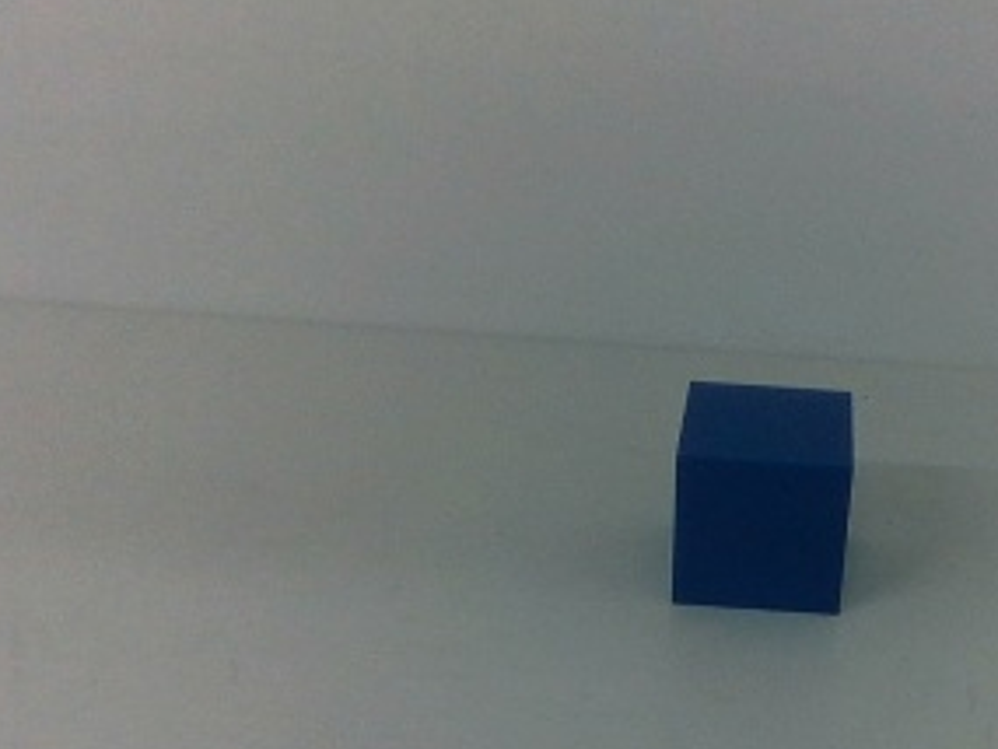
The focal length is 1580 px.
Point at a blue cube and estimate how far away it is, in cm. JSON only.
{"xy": [768, 495], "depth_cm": 45.6}
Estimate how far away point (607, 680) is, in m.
0.441
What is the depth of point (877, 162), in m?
0.610
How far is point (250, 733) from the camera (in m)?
0.410
